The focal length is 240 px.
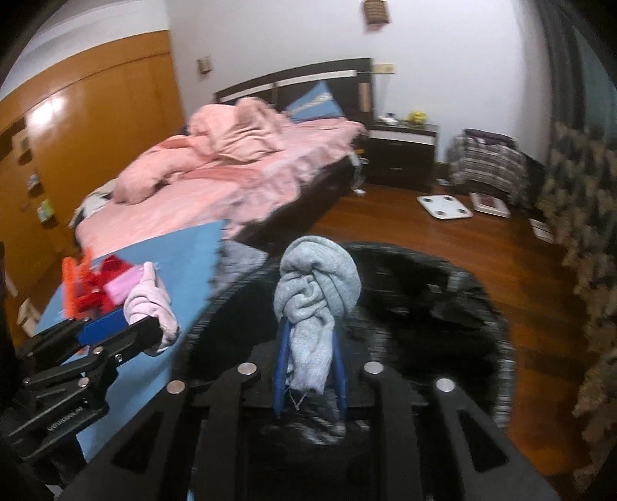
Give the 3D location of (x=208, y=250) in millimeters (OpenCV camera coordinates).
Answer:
(-182, -23, 404)

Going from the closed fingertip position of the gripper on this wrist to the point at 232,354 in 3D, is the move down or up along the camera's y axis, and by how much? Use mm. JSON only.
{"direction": "down", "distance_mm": 76}

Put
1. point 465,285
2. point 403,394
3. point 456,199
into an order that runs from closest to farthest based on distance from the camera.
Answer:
1. point 403,394
2. point 465,285
3. point 456,199

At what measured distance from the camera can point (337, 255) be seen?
12.3 cm

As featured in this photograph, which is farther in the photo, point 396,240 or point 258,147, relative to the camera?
point 396,240

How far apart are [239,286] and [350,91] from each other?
1956 millimetres

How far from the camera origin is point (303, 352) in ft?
0.321

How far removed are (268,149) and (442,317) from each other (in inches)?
42.46

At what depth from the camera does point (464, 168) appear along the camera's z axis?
1288 mm

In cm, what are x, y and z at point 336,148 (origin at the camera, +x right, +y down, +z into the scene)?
(17.1, -71.8, 135.0)

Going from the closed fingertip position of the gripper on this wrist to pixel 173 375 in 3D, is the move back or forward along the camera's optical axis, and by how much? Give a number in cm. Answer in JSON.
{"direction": "forward", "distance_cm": 6.6}

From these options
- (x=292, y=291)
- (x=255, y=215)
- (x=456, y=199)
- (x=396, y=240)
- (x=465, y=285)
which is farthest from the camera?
(x=456, y=199)

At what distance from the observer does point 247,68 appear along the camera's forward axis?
1.841 m

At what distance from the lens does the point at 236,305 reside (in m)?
0.282

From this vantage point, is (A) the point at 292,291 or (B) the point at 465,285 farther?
(B) the point at 465,285

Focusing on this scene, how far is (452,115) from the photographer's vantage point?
4.219 ft

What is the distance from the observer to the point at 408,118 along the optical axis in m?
1.459

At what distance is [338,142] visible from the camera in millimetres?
1375

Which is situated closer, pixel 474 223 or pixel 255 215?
pixel 255 215

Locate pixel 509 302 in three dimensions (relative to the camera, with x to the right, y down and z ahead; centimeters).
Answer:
(87.0, 17.1, 73.7)

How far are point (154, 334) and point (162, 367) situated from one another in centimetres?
15.6

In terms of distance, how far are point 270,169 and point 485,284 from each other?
1093mm

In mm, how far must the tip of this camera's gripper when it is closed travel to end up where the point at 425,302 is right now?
187

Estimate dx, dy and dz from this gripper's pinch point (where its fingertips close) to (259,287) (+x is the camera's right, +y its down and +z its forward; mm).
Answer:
(-64, -6, 170)

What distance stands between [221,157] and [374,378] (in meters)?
1.338

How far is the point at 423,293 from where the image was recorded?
26.3 cm

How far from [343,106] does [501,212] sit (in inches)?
58.29
